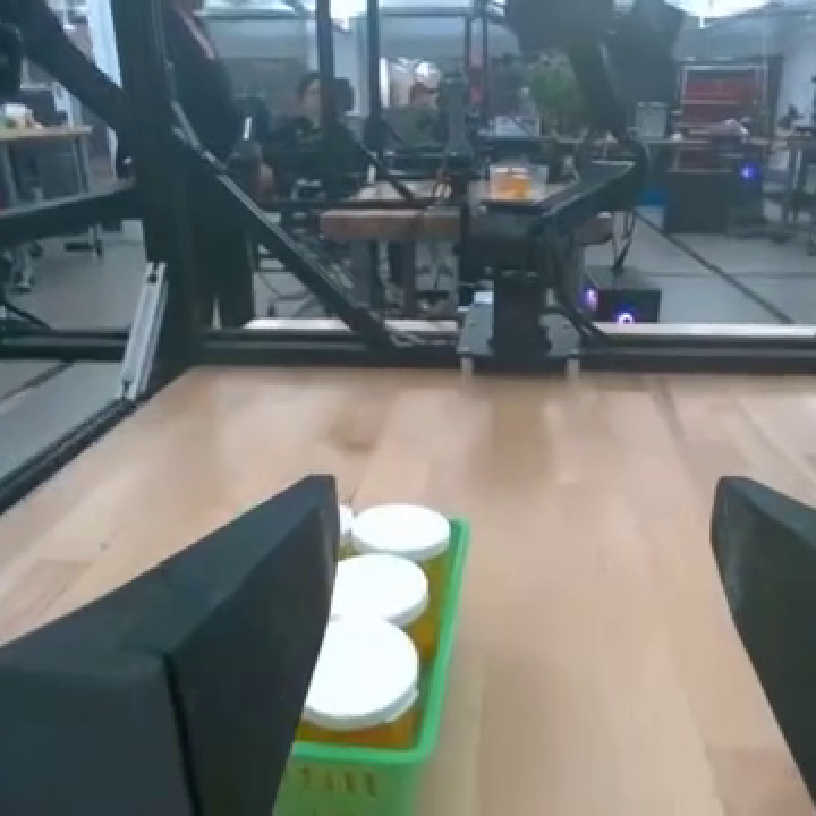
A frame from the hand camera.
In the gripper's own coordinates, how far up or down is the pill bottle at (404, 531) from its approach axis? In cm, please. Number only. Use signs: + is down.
11
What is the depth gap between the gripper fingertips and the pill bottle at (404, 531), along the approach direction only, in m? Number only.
0.20
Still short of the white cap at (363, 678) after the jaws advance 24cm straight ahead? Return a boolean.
False
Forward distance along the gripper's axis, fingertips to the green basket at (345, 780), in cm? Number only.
8
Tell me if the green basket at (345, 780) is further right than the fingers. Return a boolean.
False
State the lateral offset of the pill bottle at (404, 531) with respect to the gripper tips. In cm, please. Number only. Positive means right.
-4
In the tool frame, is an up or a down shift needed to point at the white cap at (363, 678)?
down
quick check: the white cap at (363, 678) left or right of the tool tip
left
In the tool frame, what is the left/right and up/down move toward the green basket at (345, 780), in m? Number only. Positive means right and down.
(-0.05, 0.14)
